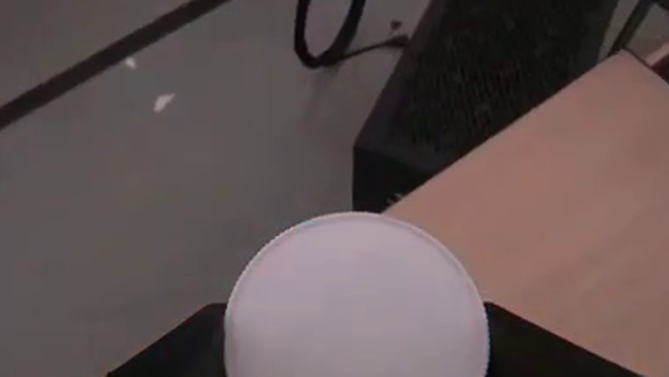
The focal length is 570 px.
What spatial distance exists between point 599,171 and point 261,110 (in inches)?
51.25

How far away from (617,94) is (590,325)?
0.322 ft

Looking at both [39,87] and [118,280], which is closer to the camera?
[118,280]

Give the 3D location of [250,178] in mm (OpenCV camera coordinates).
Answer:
(-203, -22, 1373)

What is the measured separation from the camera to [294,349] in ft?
0.30

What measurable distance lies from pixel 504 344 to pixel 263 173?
1304 millimetres

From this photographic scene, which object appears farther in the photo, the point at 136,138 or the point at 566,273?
the point at 136,138

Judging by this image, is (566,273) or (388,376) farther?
(566,273)

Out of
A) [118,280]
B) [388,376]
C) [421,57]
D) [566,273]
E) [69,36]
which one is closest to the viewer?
[388,376]

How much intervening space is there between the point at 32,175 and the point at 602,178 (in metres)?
1.47

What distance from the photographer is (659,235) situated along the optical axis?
209 millimetres

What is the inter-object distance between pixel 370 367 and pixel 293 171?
1.29 metres

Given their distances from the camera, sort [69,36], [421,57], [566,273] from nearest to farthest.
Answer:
[566,273]
[421,57]
[69,36]

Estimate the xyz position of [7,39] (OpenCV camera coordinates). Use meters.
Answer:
(-0.953, -0.434, 1.636)

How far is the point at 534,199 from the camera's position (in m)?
0.22

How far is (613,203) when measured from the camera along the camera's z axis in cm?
21.6

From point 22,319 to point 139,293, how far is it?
0.27m

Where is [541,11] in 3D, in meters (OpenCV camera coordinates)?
(0.292, -0.249, 0.846)

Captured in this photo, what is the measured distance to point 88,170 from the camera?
4.621 ft

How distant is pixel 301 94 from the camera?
149.6 centimetres

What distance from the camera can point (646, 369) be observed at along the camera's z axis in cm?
18.7

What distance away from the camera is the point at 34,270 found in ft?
4.18

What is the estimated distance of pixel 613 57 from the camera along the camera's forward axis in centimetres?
24.8
